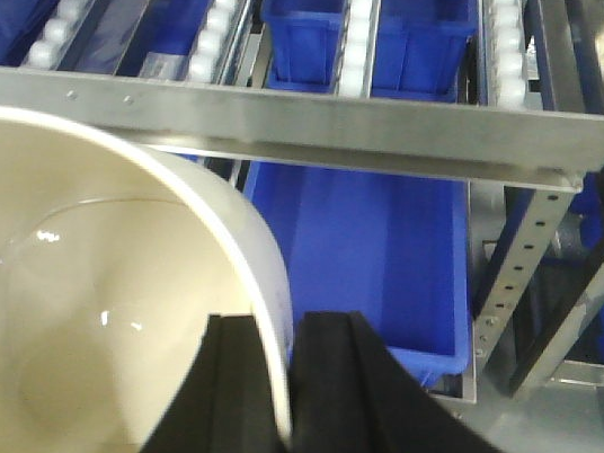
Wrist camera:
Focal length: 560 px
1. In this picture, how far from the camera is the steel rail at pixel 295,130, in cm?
approximately 50 centimeters
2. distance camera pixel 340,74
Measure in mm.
approximately 530 millimeters
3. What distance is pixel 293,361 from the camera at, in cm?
approximately 10 centimeters
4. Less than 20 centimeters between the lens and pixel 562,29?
no
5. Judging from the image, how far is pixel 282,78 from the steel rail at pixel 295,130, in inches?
approximately 22 inches
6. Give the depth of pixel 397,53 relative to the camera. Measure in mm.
approximately 914 millimeters
